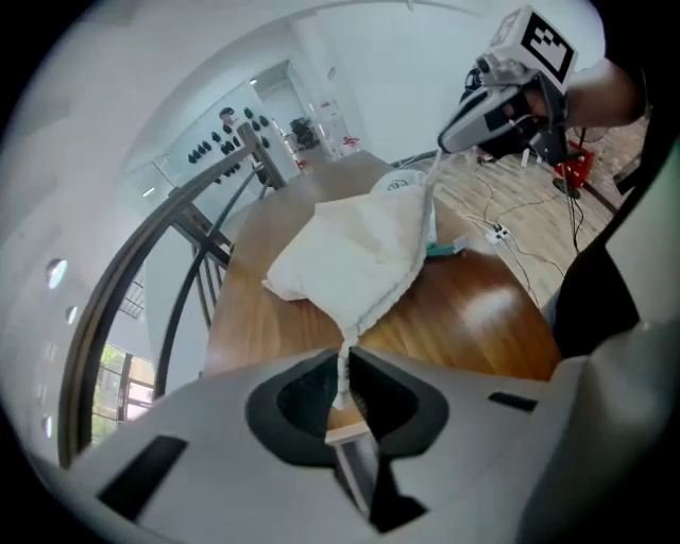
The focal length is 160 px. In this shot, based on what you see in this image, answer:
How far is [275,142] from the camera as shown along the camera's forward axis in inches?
108.82

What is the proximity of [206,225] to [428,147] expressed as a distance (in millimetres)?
3508

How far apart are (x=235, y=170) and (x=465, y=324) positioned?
4.434m

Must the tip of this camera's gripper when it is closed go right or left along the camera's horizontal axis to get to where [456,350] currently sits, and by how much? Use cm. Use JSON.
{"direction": "right", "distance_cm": 12.5}

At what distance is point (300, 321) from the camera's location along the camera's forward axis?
24.8 centimetres

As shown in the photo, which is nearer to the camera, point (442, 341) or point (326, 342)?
point (442, 341)

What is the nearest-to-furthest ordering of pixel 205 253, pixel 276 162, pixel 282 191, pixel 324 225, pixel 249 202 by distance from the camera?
pixel 324 225
pixel 205 253
pixel 282 191
pixel 276 162
pixel 249 202

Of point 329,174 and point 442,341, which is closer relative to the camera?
point 442,341

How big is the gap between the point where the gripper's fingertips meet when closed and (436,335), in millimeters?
124

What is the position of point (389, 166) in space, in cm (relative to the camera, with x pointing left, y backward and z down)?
(-15.2, -44.4, -33.0)

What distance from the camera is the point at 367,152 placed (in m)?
0.588

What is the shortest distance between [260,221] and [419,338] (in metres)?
0.596

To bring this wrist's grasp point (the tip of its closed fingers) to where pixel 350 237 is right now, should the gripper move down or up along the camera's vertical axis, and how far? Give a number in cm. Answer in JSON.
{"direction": "up", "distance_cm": 10.6}

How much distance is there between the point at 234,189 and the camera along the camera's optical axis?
10.586ft

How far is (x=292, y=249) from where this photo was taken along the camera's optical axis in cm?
29.4

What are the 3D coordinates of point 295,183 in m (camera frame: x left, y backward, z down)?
(0.200, -0.644, -0.386)

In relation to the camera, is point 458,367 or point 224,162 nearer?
point 458,367

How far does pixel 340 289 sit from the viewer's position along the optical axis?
21.6 centimetres

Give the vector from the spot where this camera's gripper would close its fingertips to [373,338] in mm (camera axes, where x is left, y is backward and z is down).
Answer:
(-33, -85, 34)

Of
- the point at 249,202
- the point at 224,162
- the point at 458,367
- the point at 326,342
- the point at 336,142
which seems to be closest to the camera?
the point at 458,367

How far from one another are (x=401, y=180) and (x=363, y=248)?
14.8cm

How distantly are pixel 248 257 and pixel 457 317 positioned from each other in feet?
1.625

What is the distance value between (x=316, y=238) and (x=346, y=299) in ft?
0.430

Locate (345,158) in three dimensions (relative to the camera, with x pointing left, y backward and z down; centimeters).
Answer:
(-2.0, -61.7, -48.7)

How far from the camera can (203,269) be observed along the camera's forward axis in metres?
1.827

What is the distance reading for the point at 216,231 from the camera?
617 millimetres

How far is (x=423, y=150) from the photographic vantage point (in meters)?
1.807
